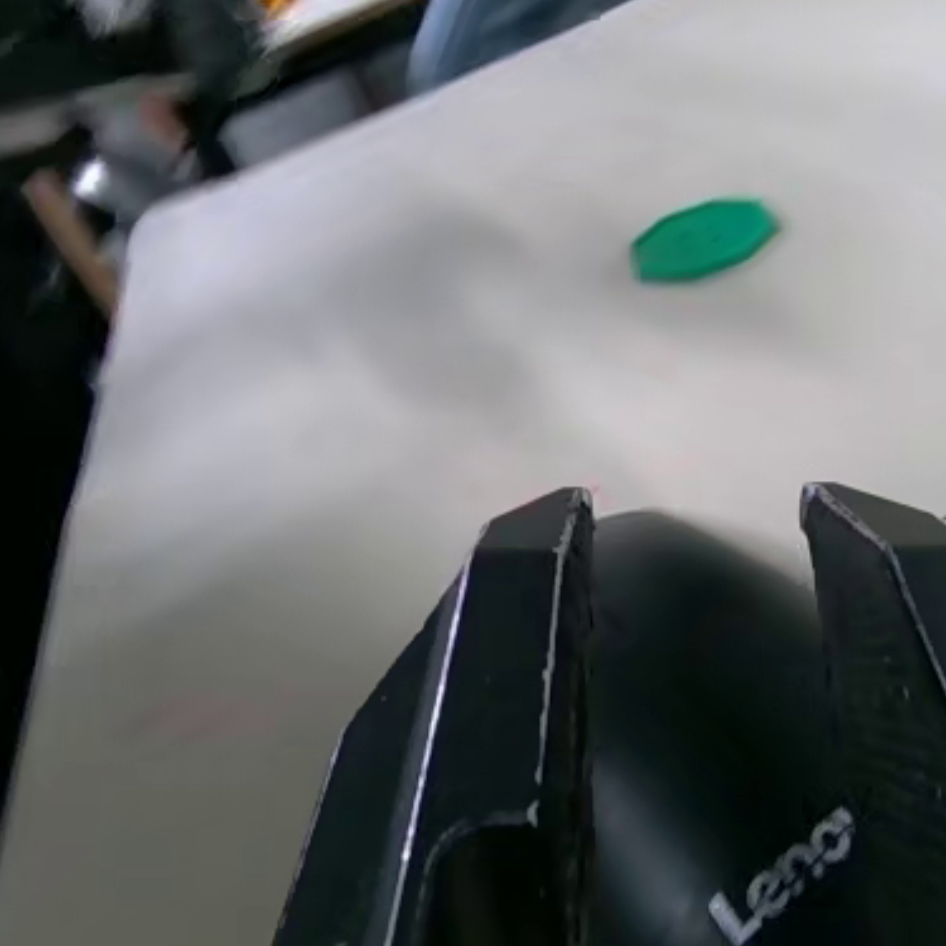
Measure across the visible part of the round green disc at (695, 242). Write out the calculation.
Actual size ≈ 5.1 cm
Edge pixels: (633, 263), (772, 217)
Size in pixels = sqrt((772 - 633)^2 + (263 - 217)^2) = 146 px
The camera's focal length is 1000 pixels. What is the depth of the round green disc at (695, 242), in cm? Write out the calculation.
Depth = focal length * actual size / size in pixels = 1000 * 5.1 / 146 = 34.9 cm
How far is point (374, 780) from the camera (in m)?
0.062
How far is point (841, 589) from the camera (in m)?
0.086
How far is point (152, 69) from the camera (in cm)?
24.6
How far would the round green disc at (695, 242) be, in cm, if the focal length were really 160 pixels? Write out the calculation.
Depth = focal length * actual size / size in pixels = 160 * 5.1 / 146 = 5.6 cm
